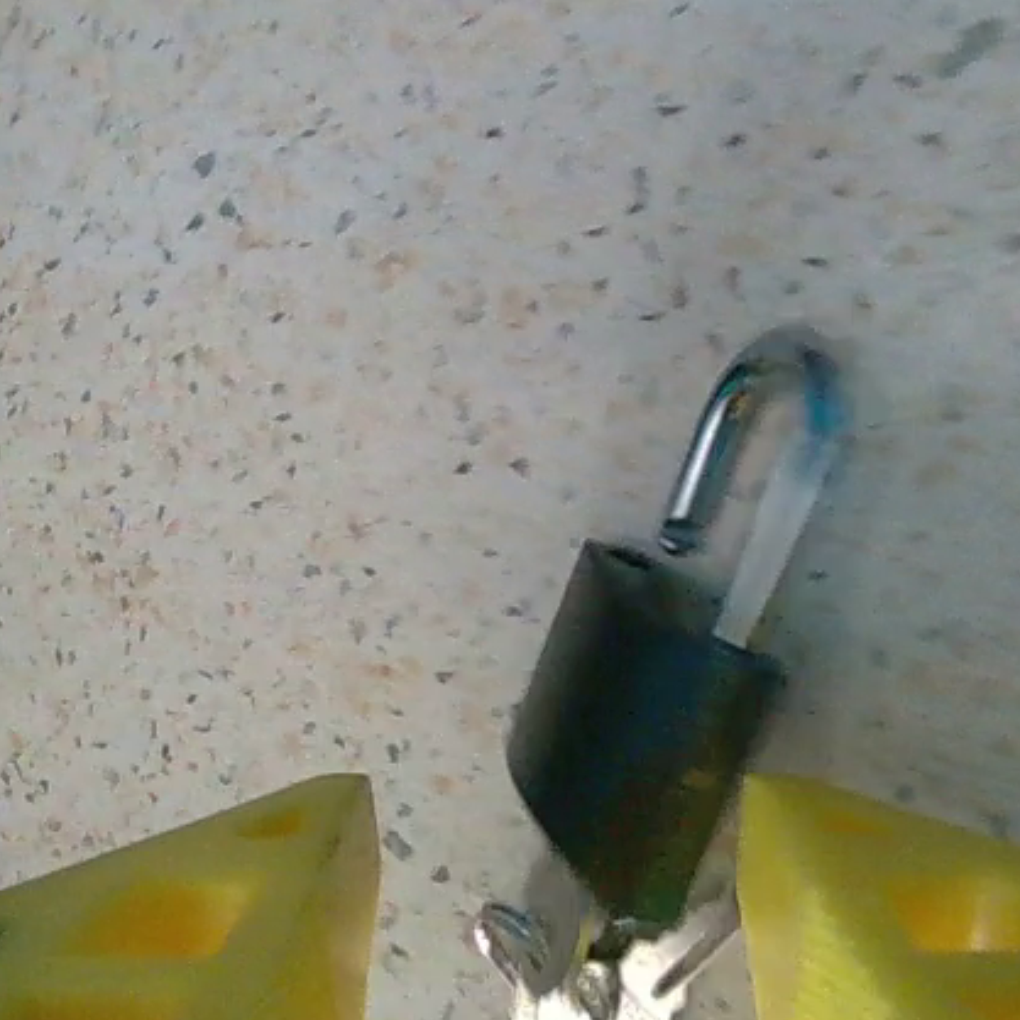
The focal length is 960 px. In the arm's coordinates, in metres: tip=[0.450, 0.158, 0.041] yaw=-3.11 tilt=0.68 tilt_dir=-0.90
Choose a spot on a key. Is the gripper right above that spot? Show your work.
Key: at (578, 982)
Spot straight below the gripper: (596, 801)
Error right in the image: about -0.010 m
Error up in the image: about -0.028 m
Image right, in the arm's axes = (cos(yaw), sin(yaw)) = (cos(-3.11), sin(-3.11)) = (-1.000, -0.032)
Image up, in the arm's axes = (-sin(yaw), cos(yaw)) = (0.032, -1.000)
Move = error right * image right + error up * image up = -0.010 * (-1.000, -0.032) + (-0.028) * (0.032, -1.000) = (0.009, 0.028) m
Goal = tip + move = (0.450, 0.158) + (0.009, 0.028) = (0.459, 0.186) m
Distance to move = sqrt(0.009^2 + 0.028^2) = 0.029 m
Lined up (within 0.02 m)? 0.029 >= 0.02, so no
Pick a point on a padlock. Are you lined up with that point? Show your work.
Padlock: at (644, 717)
Spot straight below the gripper: (596, 801)
Error right in the image: about 0.006 m
Error up in the image: about 0.010 m
Image right, in the arm's axes = (cos(yaw), sin(yaw)) = (cos(-3.11), sin(-3.11)) = (-1.000, -0.032)
Image up, in the arm's axes = (-sin(yaw), cos(yaw)) = (0.032, -1.000)
Move = error right * image right + error up * image up = 0.006 * (-1.000, -0.032) + 0.010 * (0.032, -1.000) = (-0.006, -0.010) m
Goal = tip + move = (0.450, 0.158) + (-0.006, -0.010) = (0.444, 0.148) m
Distance to move = sqrt((-0.006)^2 + (-0.010)^2) = 0.012 m
Lined up (within 0.02 m)? 0.012 < 0.02, so yes
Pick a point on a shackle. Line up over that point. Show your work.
Shackle: at (705, 458)
Spot straight below the gripper: (596, 801)
Error right in the image: about 0.009 m
Error up in the image: about 0.037 m
Image right, in the arm's axes = (cos(yaw), sin(yaw)) = (cos(-3.11), sin(-3.11)) = (-1.000, -0.032)
Image up, in the arm's axes = (-sin(yaw), cos(yaw)) = (0.032, -1.000)
Move = error right * image right + error up * image up = 0.009 * (-1.000, -0.032) + 0.037 * (0.032, -1.000) = (-0.008, -0.037) m
Goal = tip + move = (0.450, 0.158) + (-0.008, -0.037) = (0.442, 0.121) m
Distance to move = sqrt((-0.008)^2 + (-0.037)^2) = 0.038 m
Lined up already (within 0.02 m)? 0.038 >= 0.02, so no
